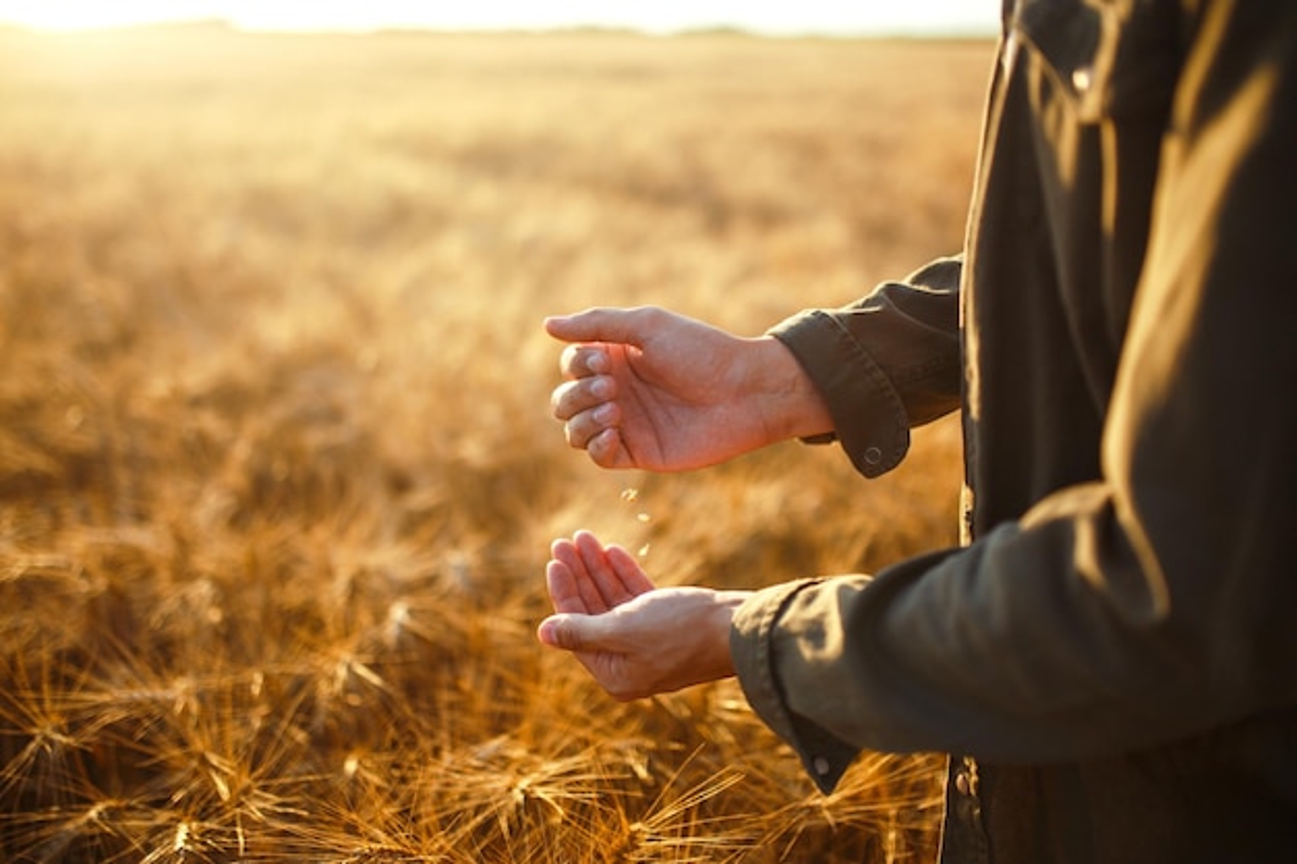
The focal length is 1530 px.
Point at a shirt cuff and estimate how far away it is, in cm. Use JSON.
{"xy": [769, 693], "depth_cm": 91.6}
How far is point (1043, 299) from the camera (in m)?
0.892
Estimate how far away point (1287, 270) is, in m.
0.752
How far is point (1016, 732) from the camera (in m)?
0.839
